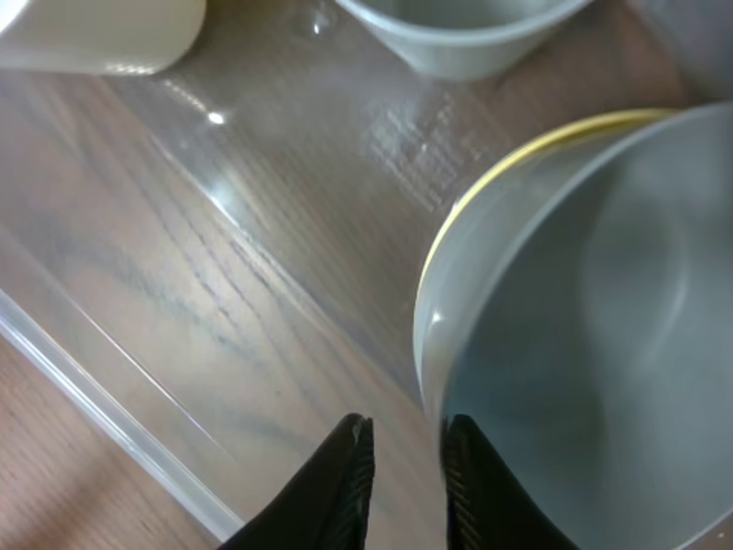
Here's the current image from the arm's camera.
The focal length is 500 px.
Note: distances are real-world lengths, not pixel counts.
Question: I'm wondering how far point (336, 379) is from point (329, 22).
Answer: 13.9cm

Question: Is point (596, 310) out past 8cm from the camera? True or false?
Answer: true

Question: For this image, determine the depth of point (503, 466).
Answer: 7.3cm

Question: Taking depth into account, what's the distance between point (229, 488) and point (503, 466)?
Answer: 19.3cm

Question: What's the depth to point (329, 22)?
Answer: 18.0cm

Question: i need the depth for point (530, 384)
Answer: 15.5cm

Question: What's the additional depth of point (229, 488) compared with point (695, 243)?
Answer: 8.5cm

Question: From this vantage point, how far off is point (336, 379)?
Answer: 21.1cm

